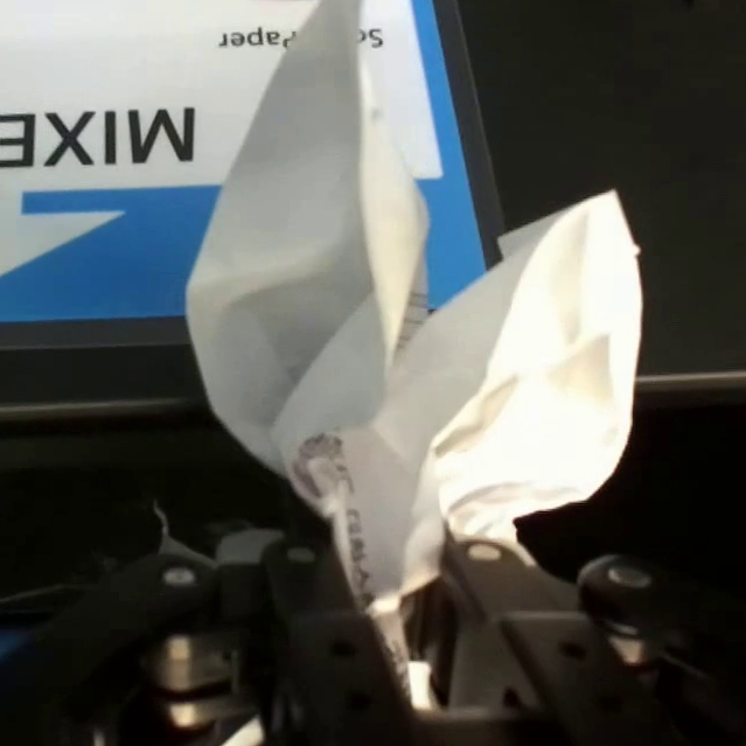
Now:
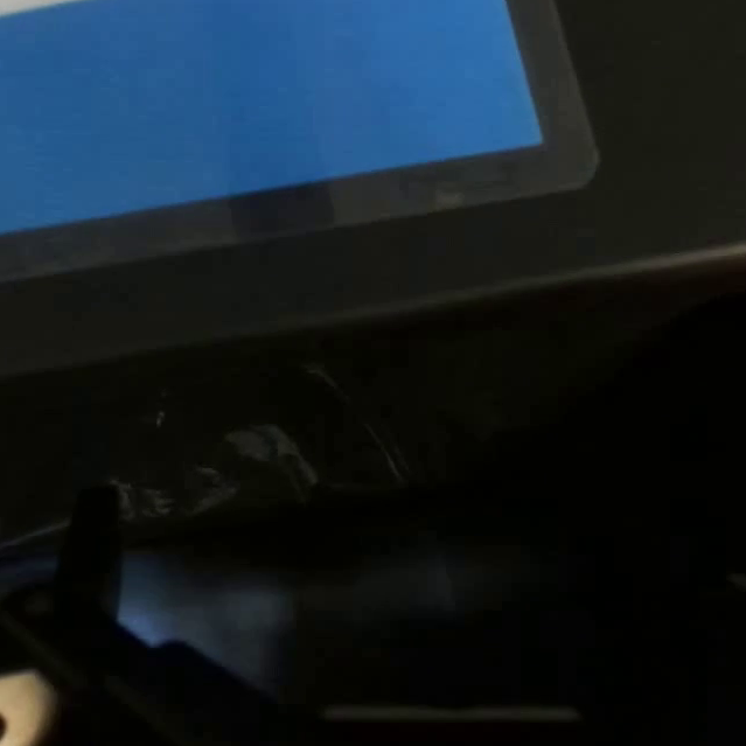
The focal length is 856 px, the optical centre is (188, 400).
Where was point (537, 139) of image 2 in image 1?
hidden
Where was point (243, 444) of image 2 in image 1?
[216, 532]
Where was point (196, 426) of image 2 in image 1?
[177, 512]
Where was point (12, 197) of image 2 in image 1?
[174, 294]
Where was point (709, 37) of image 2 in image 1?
hidden
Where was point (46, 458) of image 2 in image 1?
[40, 526]
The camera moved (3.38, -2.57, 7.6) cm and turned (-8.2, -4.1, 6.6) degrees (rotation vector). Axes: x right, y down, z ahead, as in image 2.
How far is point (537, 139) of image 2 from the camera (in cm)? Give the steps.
Match in image 1: hidden, so can't triangulate
Depth by eye ≈ 12.6 cm
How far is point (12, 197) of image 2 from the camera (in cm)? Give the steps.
Match in image 1: (174, 294)
Lens distortion: small
Without the rotation = (174, 294) rotated by (8.2, 4.1, -6.6) degrees = (216, 165)
Shift in x = 216 − 12 = 204 px
Pixels from centre = 216 − 188 = 28 px
Depth = (focal length × move right − pixels from centre × move ahead) / shift = (856 × 3.38 − 28 × 7.6) / 204 = (2893.28 − 212.8) / 204 = 2680.48 / 204 = 13.1 cm
